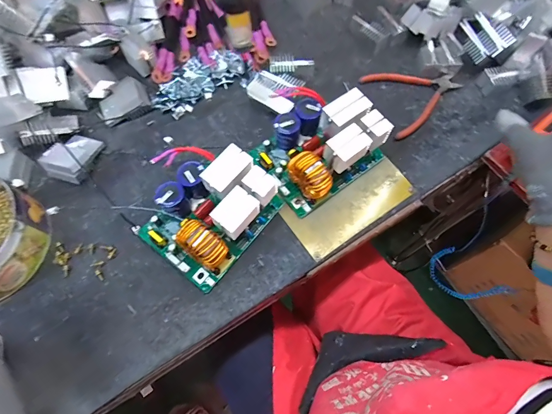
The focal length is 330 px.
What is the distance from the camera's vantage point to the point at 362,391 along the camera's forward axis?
0.354m

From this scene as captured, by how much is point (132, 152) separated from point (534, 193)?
1.590 ft

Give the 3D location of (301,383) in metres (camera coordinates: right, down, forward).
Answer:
(0.038, 0.262, 0.487)

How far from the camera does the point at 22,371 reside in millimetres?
363

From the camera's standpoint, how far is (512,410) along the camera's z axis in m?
0.221

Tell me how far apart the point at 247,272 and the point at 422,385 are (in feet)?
0.714

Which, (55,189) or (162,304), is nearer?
(162,304)

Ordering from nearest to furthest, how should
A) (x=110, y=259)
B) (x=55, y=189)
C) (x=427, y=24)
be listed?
1. (x=110, y=259)
2. (x=55, y=189)
3. (x=427, y=24)

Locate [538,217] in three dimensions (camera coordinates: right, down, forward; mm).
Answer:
(263, 10, 322)

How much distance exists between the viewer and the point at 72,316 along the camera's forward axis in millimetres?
387

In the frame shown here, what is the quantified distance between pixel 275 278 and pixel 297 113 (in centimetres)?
21.7

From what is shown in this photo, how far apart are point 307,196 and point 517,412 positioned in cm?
27.9

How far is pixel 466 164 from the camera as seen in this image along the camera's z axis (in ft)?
1.515

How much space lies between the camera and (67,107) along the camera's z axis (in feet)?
1.639

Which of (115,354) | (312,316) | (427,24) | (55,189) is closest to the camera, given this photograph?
(115,354)

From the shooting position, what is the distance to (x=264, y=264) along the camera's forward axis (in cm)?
40.6

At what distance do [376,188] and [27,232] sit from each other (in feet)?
1.414

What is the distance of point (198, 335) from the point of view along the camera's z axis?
14.76 inches

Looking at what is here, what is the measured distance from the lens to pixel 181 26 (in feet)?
1.818

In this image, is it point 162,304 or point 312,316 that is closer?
point 162,304

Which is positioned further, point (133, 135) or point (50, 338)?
point (133, 135)

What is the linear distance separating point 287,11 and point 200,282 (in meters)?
0.492

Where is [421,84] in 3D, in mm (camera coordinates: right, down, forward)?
(222, -187, 496)
